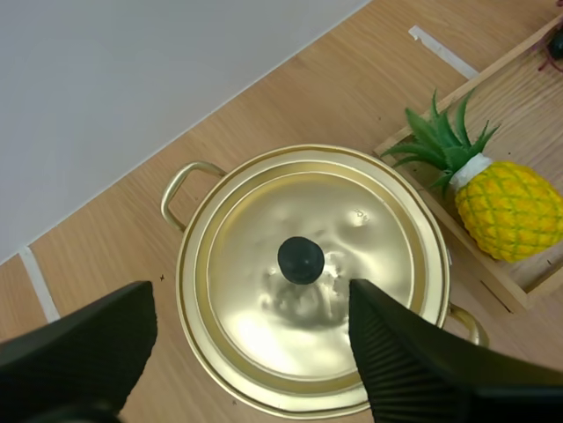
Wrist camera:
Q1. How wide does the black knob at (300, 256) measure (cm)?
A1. about 2.7 centimeters

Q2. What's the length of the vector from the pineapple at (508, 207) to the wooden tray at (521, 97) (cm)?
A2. about 14.1 centimeters

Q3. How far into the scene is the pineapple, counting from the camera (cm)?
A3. about 21.3 centimeters

